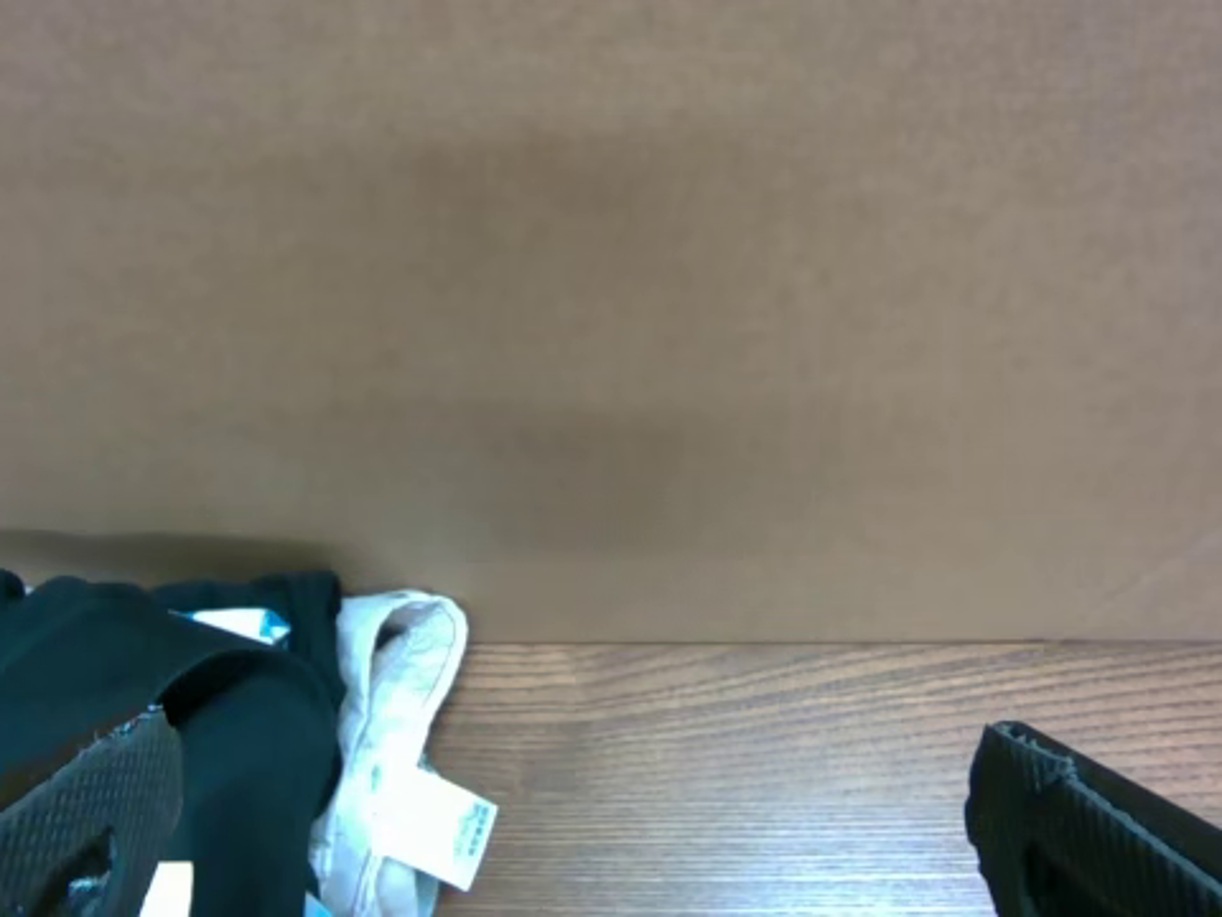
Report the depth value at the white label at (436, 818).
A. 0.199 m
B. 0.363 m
B.
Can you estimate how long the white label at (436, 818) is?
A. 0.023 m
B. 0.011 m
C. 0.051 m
C.
